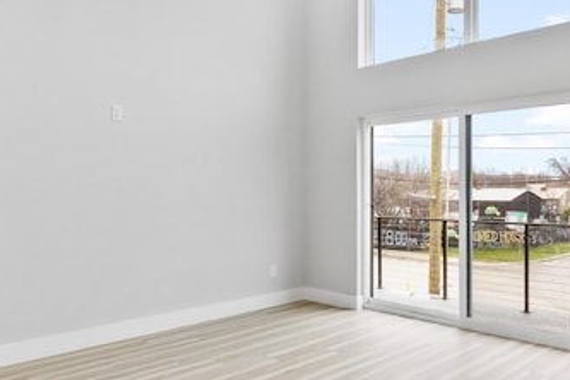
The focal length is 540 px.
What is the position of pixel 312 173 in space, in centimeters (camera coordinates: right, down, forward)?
(31, -18, 569)

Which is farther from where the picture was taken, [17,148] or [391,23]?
[391,23]

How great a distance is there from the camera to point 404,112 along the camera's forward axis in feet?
15.9

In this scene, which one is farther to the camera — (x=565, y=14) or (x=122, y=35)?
(x=122, y=35)

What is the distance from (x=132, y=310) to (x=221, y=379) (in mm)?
1378

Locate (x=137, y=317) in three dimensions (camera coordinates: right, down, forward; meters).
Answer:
(-1.17, 1.04, 4.68)

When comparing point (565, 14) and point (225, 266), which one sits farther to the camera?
point (225, 266)

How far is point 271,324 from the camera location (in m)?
4.85

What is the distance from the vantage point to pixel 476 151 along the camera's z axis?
4376mm

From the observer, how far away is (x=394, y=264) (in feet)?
17.1

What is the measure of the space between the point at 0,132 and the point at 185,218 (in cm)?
154

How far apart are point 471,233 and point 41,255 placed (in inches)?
132

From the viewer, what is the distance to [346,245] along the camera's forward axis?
212 inches

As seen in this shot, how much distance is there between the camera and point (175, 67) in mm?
4840

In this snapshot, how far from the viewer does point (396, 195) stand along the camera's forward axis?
516 cm

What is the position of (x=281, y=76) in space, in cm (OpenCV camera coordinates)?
(-1, -117, 553)

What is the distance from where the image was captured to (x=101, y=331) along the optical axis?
14.8 ft

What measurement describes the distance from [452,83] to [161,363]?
315cm

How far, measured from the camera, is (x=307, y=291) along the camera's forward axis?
576 centimetres

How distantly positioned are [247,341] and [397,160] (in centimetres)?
216

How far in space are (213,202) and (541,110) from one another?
2.95 meters
